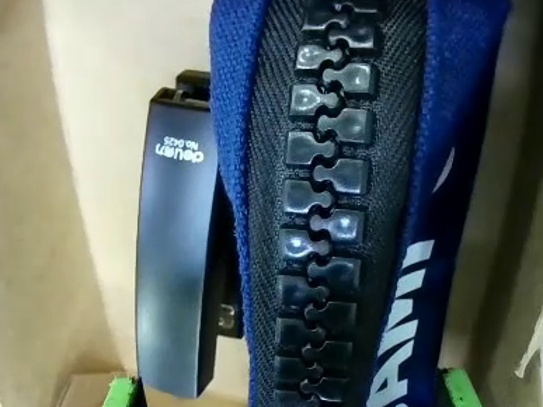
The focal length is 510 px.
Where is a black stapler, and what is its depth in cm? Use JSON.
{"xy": [174, 263], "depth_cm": 17.1}
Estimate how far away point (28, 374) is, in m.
0.196
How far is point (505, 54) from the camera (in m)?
0.135
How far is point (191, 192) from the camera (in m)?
0.159
